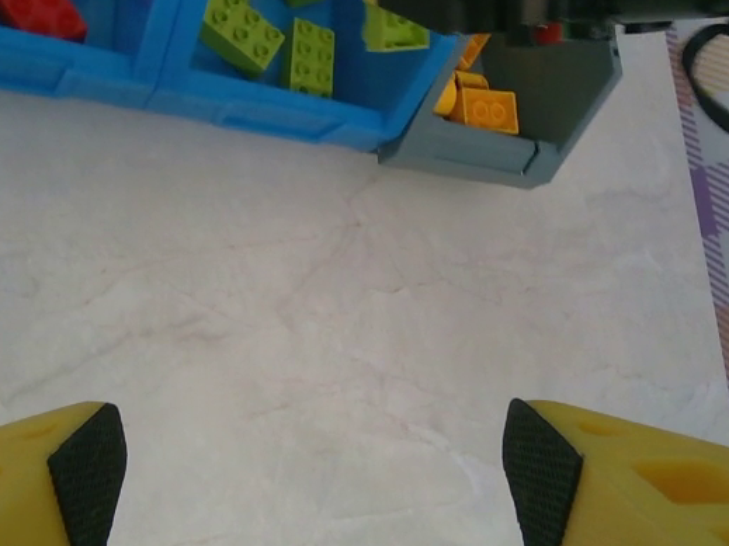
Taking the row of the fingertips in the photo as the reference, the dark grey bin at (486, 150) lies above it.
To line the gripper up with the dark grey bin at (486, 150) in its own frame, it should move 12.4 cm to the right and 5.1 cm down.
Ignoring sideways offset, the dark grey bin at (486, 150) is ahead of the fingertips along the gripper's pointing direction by 29.9 cm.
